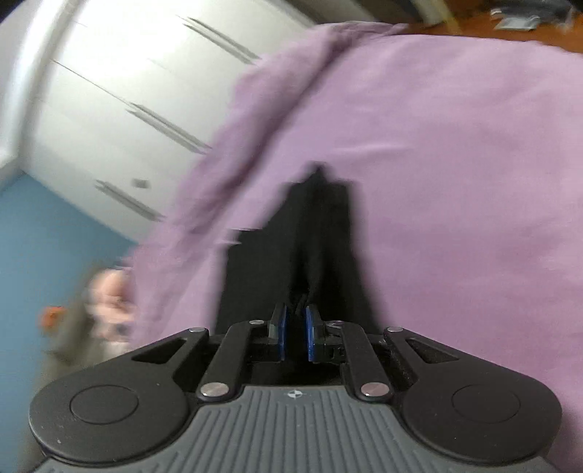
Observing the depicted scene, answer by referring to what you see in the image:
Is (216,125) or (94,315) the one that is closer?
(94,315)

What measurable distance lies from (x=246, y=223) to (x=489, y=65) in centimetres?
52.1

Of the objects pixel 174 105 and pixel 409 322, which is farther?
pixel 174 105

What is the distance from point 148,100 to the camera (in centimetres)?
167.8

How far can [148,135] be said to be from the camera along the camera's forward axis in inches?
72.64

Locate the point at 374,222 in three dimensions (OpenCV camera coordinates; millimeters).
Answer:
(70, -21, 228)

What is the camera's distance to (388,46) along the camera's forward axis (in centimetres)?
43.5

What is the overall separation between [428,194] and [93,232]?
2.81 metres

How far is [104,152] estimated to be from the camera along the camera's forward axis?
1855 mm

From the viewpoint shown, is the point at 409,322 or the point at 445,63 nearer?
the point at 409,322

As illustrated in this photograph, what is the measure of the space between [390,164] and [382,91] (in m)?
0.18

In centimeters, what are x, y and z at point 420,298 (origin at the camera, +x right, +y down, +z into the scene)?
(7.8, 3.2, 15.4)

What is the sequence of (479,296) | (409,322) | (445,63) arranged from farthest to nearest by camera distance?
(445,63) → (409,322) → (479,296)

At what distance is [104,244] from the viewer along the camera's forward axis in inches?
84.15

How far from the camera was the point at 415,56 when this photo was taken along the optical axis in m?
0.31

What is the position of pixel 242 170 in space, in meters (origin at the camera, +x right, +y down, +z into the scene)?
(-0.151, -0.221, 0.757)

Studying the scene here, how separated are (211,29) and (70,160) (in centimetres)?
175.0

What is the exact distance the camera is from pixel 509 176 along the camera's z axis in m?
0.13

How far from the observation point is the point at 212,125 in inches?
73.93

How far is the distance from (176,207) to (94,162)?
1685 millimetres

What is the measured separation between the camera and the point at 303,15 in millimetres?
1418

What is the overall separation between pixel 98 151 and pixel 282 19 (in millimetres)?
1867

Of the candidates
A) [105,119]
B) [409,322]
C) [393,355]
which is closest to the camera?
[393,355]
